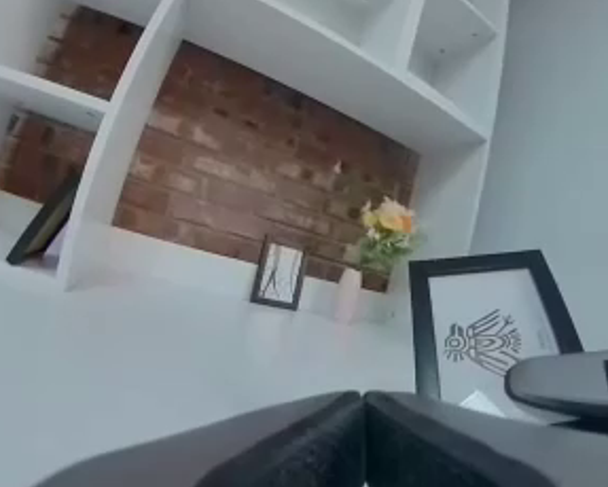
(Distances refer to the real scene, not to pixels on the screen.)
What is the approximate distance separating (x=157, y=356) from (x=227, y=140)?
21.82 inches

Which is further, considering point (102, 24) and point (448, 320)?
point (102, 24)

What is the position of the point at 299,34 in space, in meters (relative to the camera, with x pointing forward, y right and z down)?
(0.498, -0.017, -0.364)

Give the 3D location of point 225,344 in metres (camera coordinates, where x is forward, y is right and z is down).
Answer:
(0.402, -0.101, 0.128)

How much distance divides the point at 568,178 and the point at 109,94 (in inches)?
46.60

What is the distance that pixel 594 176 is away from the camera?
2.080ft

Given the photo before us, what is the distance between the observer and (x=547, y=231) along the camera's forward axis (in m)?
0.740

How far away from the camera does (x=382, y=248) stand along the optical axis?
0.637 metres

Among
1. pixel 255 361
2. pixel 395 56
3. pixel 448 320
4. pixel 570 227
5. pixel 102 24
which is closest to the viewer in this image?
pixel 448 320

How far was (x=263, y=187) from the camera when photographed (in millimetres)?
780

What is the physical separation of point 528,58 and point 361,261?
100.6 centimetres

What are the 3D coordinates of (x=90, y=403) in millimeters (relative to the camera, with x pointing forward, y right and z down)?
(203, -157, 115)

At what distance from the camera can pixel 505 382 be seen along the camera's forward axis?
16.0 centimetres

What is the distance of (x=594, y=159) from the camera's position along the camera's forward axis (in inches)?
25.13

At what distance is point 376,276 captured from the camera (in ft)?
2.997

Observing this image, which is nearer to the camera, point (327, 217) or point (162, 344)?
point (162, 344)

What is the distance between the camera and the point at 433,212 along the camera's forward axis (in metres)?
0.757

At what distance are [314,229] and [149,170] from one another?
424 mm

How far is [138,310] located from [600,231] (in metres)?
0.993

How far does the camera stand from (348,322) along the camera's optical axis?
704 millimetres

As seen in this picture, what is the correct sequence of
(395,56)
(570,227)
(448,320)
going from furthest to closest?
1. (570,227)
2. (395,56)
3. (448,320)

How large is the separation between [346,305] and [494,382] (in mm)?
535

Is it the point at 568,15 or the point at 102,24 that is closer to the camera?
the point at 102,24
